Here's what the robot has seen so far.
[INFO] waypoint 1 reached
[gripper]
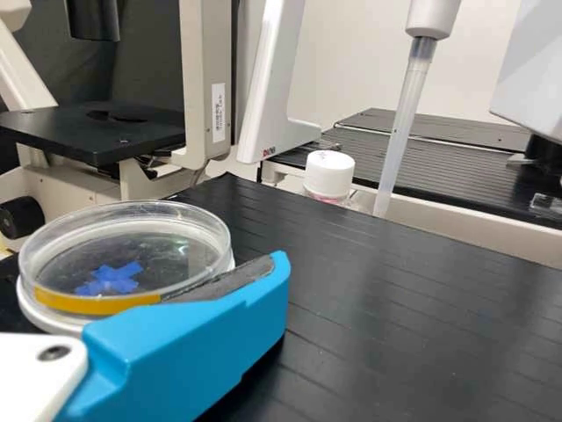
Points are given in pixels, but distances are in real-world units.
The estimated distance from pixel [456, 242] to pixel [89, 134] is 38 cm.
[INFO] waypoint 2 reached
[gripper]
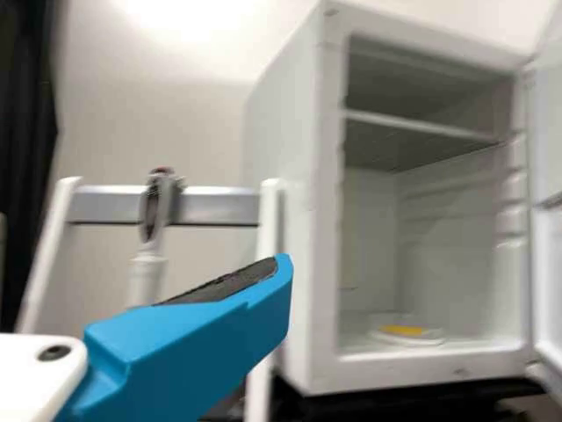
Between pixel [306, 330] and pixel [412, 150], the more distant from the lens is pixel [412, 150].
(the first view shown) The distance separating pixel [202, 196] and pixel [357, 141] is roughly 31 cm.
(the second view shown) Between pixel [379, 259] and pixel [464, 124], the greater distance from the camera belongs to pixel [379, 259].
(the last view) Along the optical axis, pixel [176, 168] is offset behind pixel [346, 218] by 26 cm.
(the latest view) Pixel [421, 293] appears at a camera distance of 67 cm.
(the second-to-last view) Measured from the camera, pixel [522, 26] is 48 cm away.
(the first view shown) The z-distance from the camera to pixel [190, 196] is 33 cm.
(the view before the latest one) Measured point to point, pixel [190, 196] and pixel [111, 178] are 20 cm apart.
